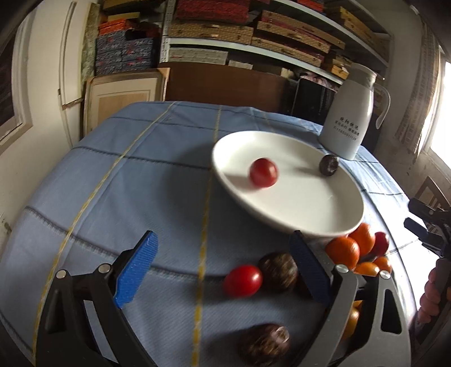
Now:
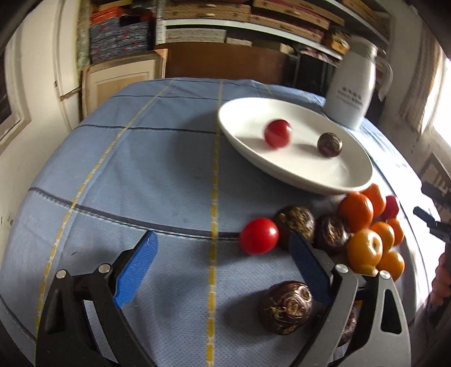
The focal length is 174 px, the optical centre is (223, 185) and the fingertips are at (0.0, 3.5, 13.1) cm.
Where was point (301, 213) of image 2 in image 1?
[284, 260]
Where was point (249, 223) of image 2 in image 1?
[235, 268]
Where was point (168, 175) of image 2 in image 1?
[160, 213]
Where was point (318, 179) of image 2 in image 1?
[306, 219]
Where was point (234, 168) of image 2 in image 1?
[224, 209]
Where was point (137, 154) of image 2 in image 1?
[131, 187]
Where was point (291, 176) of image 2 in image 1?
[276, 221]
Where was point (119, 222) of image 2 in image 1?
[112, 257]
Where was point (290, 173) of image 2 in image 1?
[275, 218]
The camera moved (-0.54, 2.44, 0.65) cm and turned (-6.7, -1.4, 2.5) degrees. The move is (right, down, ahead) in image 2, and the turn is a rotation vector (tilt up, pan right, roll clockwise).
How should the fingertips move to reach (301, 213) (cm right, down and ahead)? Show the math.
In image 1: (284, 260)
Lens distortion: too large to triangulate
Estimated depth ≈ 13.8 cm
Right of the camera ≈ 6.7 cm
Down from the camera ≈ 2.4 cm
Offset = (right, down, depth) - fingertips = (6.7, 2.4, 13.8) - (0.0, 3.5, 13.1) = (6.7, -1.1, 0.7) cm
Is that point where the fingertips would close? no
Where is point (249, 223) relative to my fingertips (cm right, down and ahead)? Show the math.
In image 1: (235, 268)
Lens distortion: too large to triangulate
Estimated depth ≈ 13.1 cm
Right of the camera = (x - centre x) * depth / focal length = (249 - 223) * 13.1 / 174 = 2.0 cm
Down from the camera = (y - centre y) * depth / focal length = (223 - 185) * 13.1 / 174 = 2.9 cm
Offset = (right, down, depth) - fingertips = (2.0, 2.9, 13.1) - (0.0, 3.5, 13.1) = (2.0, -0.6, 0.0) cm
Is that point where the fingertips would close? maybe
